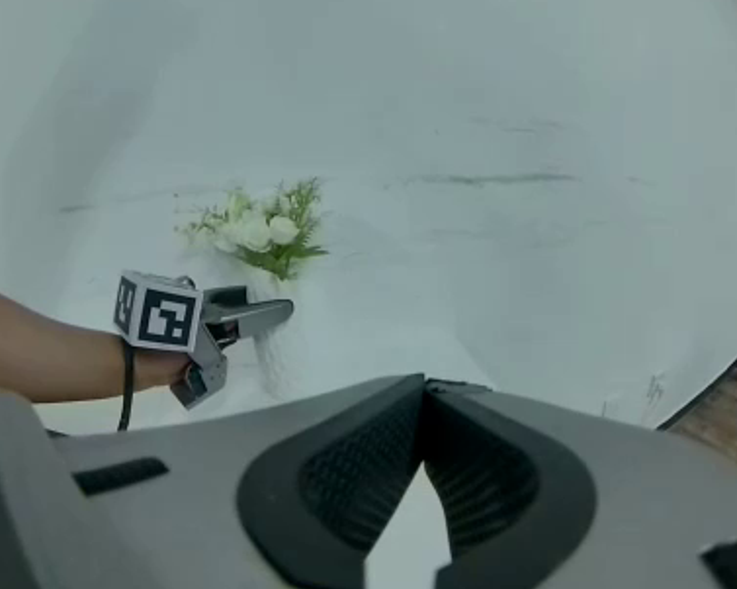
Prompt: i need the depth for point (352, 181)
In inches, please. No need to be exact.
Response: 18 inches

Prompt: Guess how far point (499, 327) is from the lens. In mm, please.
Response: 572 millimeters

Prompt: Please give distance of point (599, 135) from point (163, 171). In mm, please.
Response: 902 millimeters

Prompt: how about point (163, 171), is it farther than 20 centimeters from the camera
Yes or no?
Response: yes

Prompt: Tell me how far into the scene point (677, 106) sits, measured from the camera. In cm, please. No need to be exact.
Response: 49 centimeters

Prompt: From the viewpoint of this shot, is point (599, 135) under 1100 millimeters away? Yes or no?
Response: yes

